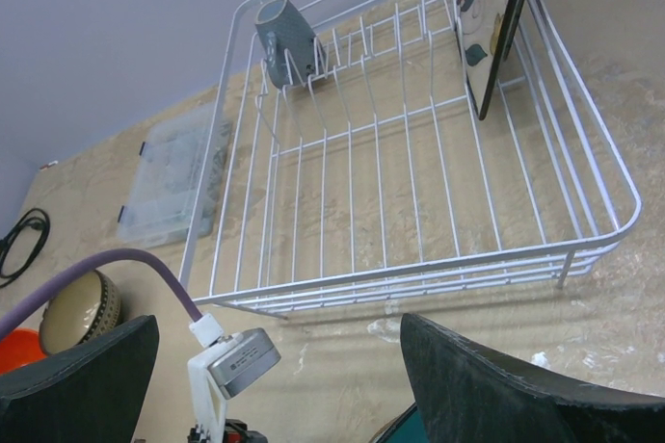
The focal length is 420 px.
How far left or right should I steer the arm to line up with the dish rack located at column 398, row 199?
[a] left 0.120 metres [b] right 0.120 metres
b
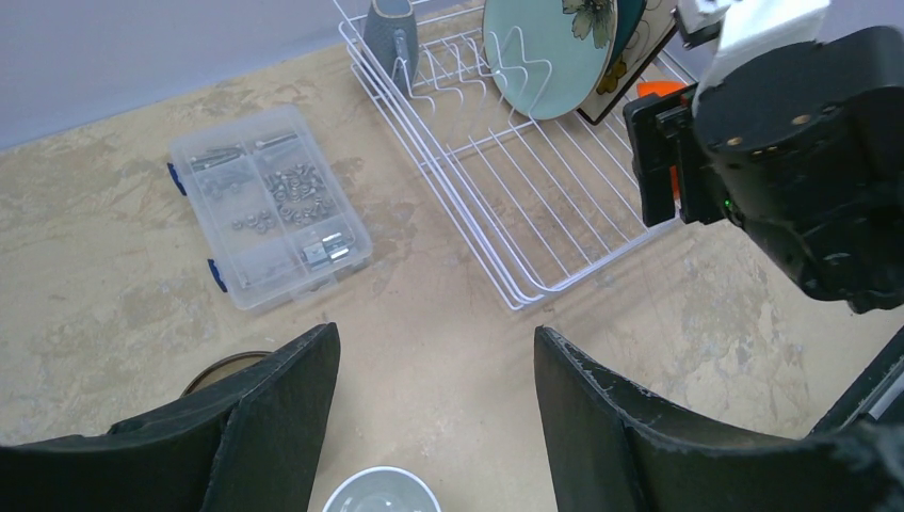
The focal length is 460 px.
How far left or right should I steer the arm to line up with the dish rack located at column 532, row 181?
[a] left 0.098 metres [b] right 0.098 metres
b
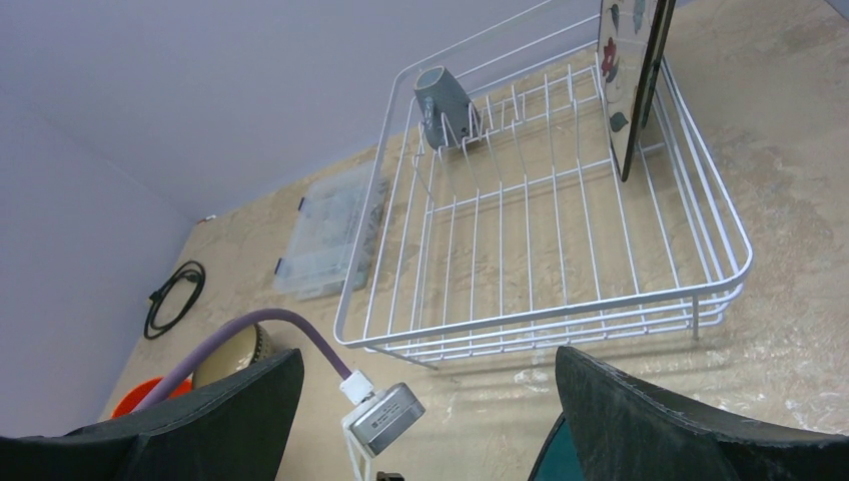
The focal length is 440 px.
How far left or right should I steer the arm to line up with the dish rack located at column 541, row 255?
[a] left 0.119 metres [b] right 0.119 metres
b
